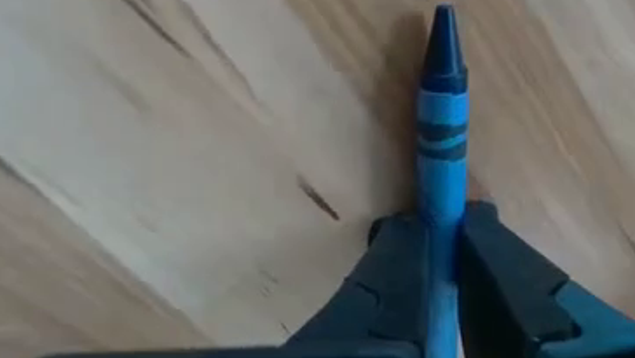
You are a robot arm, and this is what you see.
For pixel <417, 330> and pixel <632, 121>, whose distance to the camera is larger? Use a full sentence.
Answer:
Of pixel <417, 330> and pixel <632, 121>, the more distant from the viewpoint is pixel <632, 121>.
Checking: how far is the blue crayon at <440, 152> from my camera right now? Use a full sentence.
Answer:
Measured from the camera, the blue crayon at <440, 152> is 9.1 centimetres away.
So how far away from us is pixel <168, 140> in this picture? Tell me briefly.
Answer:
The distance from the camera to pixel <168, 140> is 9.8 centimetres.
How far from the camera would you say pixel <442, 147> is? Use a full sentence.
Answer:
From where the picture was taken, pixel <442, 147> is about 9.0 centimetres away.
What's the camera's distance to pixel <604, 196>? Tell me briefly.
Answer:
Pixel <604, 196> lies at roughly 10.2 centimetres from the camera.
Depth estimate for pixel <372, 67>, please. Use a full sentence.
Answer:
From the look of it, pixel <372, 67> is 9.1 centimetres from the camera.
